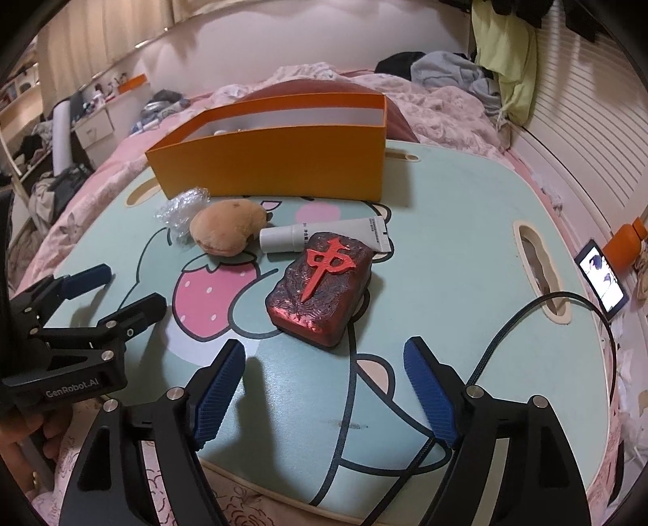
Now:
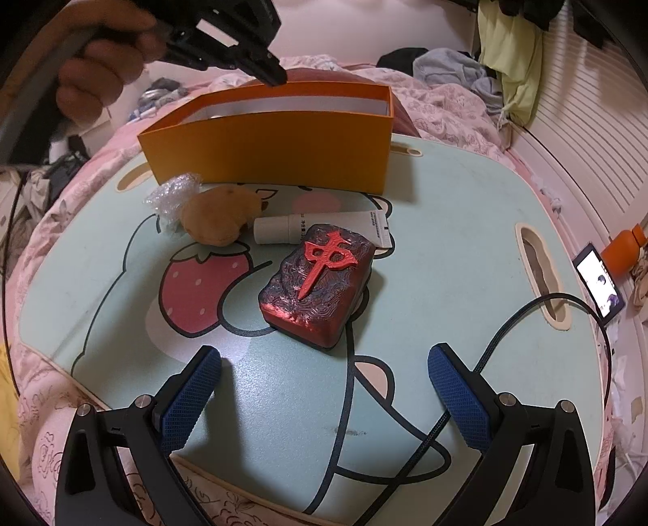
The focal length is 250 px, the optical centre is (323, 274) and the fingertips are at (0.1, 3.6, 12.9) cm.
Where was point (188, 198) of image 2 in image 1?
[197, 212]
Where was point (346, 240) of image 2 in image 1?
[345, 246]
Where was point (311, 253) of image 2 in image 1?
[312, 259]
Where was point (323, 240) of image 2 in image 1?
[324, 246]
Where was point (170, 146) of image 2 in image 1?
[177, 163]
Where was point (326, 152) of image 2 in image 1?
[326, 164]
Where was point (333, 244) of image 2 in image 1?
[332, 251]
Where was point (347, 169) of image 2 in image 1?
[346, 178]
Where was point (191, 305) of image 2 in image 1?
[203, 312]
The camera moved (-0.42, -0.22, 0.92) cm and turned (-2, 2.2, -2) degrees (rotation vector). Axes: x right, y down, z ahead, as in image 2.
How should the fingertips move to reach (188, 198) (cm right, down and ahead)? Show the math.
Match in image 1: (197, 212)
Lens distortion: too large to triangulate
Depth by eye ≈ 16.5 cm
Right of the camera ≈ -10.3 cm
Down from the camera ≈ -5.8 cm
From the fingertips = (right, down, depth) − fingertips = (-10.3, -5.8, 16.5) − (0.1, 3.6, 12.9) = (-10.4, -9.4, 3.6) cm
Between the fingers? no
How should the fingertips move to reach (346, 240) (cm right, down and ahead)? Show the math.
Match in image 1: (345, 246)
Lens distortion: small
Without the rotation = (345, 246) rotated by (2, -2.2, 2) degrees = (337, 238)
Parallax in x = 337 − 346 = -9 px, too small to triangulate
Depth by eye ≈ 12.0 cm
Right of the camera = (x − centre x) × depth ÷ focal length = (346 − 323) × 12.0 ÷ 250 = 1.1 cm
Down from the camera = (y − centre y) × depth ÷ focal length = (240 − 274) × 12.0 ÷ 250 = -1.6 cm
From the fingertips = (right, down, depth) − fingertips = (1.1, -1.6, 12.0) − (0.1, 3.6, 12.9) = (1.0, -5.2, -0.9) cm
Between the fingers? no
